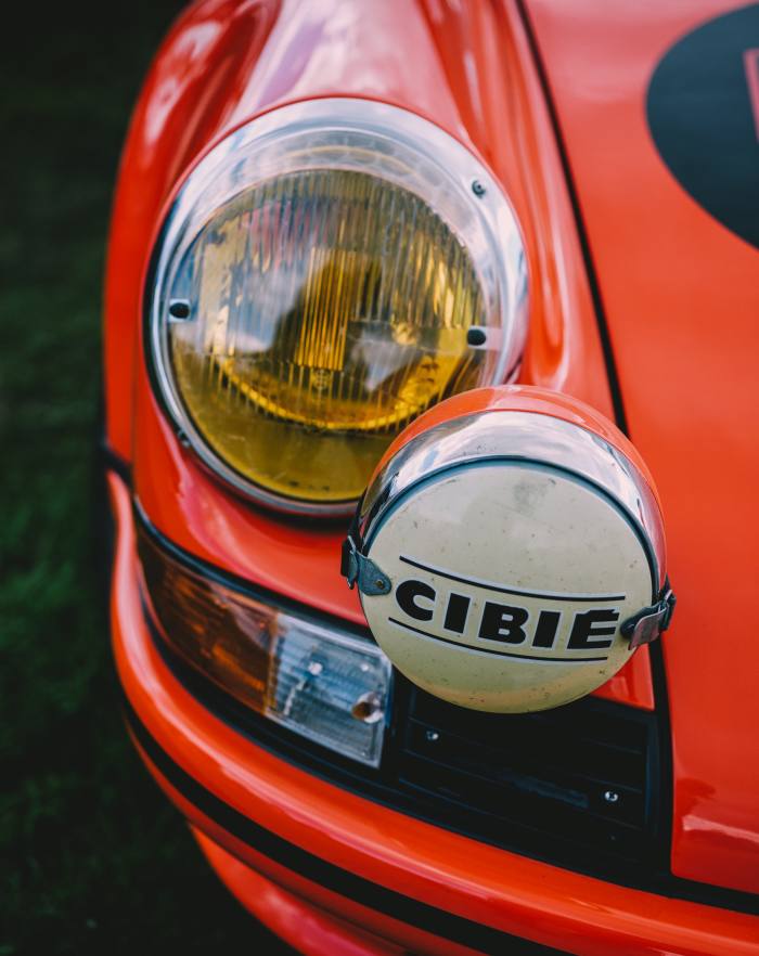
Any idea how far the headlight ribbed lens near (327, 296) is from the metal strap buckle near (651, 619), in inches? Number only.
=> 9.3
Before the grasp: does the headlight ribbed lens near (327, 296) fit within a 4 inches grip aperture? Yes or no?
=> no
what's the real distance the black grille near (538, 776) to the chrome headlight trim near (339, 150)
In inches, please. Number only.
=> 13.2
